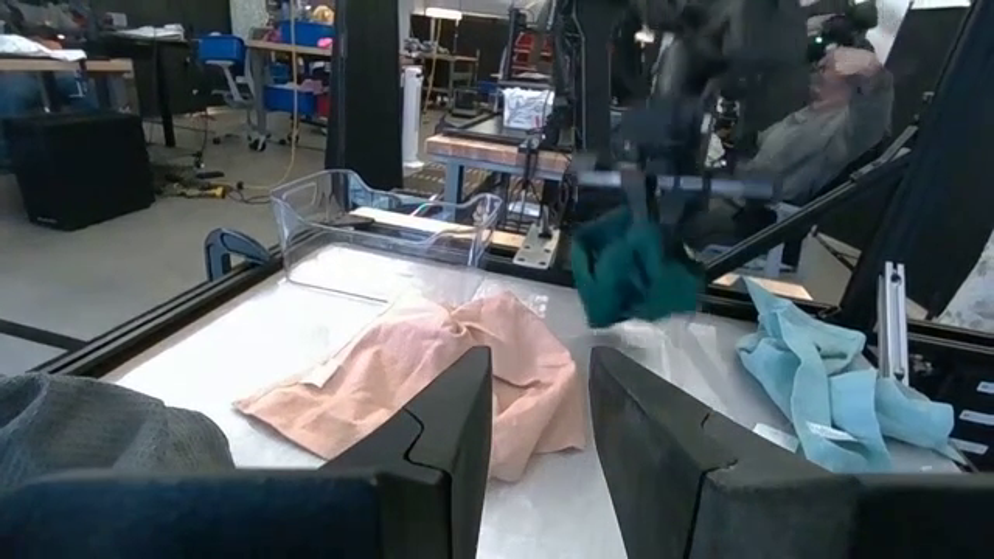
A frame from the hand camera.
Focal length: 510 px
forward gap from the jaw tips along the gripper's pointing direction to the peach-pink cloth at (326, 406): 10.0 inches
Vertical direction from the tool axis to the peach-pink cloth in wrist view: Down
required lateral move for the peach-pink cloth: Left
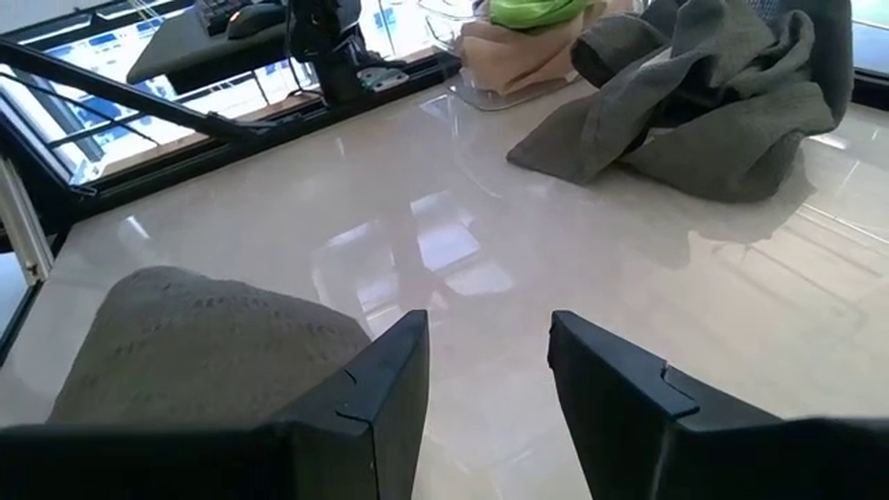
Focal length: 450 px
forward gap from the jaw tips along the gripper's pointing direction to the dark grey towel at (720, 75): 9.4 inches
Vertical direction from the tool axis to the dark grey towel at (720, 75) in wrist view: Up
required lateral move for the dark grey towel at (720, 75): Right
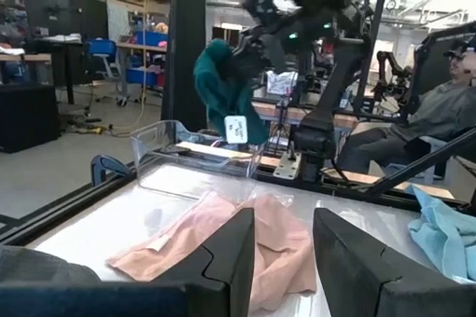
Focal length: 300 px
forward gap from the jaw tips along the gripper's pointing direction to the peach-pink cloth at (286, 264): 9.1 inches
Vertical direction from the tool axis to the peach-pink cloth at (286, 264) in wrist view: Down
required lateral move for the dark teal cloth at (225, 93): Left
